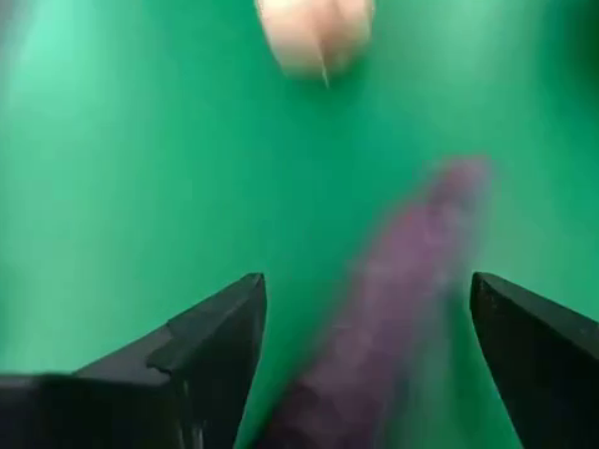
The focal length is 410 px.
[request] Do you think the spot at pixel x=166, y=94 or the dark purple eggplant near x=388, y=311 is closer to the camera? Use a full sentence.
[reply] Comparing how far the spot at pixel x=166, y=94 and the dark purple eggplant near x=388, y=311 are from the camera, the nearer is the dark purple eggplant near x=388, y=311.
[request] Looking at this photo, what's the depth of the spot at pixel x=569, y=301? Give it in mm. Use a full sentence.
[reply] From where the picture was taken, the spot at pixel x=569, y=301 is about 111 mm away.
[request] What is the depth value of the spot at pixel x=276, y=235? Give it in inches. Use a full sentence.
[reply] The spot at pixel x=276, y=235 has a depth from the camera of 5.1 in.
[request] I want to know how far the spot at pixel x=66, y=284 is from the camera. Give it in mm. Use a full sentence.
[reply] The range from the camera to the spot at pixel x=66, y=284 is 136 mm.
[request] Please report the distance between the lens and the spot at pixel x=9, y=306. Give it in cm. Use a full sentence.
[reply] The spot at pixel x=9, y=306 sits 13.8 cm from the camera.
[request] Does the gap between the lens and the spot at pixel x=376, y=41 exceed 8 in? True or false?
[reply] false
